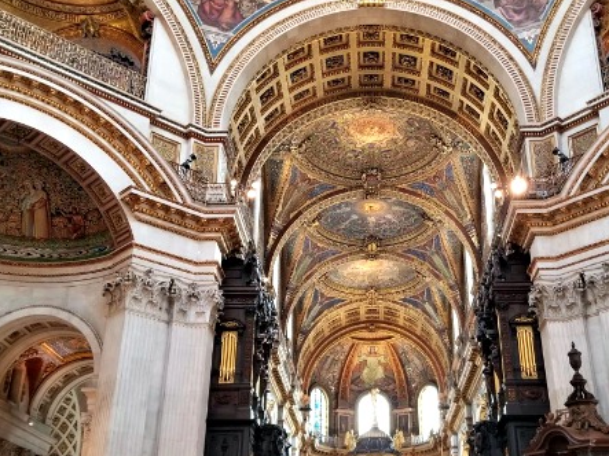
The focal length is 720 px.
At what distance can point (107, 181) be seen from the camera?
14904mm

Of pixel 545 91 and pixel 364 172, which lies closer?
pixel 545 91

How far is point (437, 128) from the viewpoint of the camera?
80.7 ft

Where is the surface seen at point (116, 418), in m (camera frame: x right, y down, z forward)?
(-3.37, 3.44, 13.46)

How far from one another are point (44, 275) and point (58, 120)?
3658mm

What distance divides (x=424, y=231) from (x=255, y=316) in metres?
14.9

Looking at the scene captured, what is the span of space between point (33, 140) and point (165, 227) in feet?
9.82

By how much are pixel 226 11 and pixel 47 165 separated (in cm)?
610

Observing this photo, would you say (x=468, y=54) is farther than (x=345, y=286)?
No

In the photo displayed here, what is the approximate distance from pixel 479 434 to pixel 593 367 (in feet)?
20.6

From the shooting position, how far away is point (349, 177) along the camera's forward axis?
27231 mm

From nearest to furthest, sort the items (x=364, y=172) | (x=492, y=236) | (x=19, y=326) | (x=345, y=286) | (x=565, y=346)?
(x=565, y=346)
(x=19, y=326)
(x=492, y=236)
(x=364, y=172)
(x=345, y=286)

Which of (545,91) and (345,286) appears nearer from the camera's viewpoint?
(545,91)

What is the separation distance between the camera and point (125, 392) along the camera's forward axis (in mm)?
13774

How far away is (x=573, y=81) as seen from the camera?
16347 mm

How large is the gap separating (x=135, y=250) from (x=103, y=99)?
11.1 ft

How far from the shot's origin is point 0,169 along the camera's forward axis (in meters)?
15.9

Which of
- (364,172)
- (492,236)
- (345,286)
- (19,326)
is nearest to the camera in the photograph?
(19,326)

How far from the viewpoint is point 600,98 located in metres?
15.3

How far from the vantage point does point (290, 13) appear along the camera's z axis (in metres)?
18.9

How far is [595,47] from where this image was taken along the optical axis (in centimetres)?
1621

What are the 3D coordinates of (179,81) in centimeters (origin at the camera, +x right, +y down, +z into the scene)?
(-293, -347, 1757)

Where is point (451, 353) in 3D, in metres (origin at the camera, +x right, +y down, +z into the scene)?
(7.40, 6.33, 35.82)
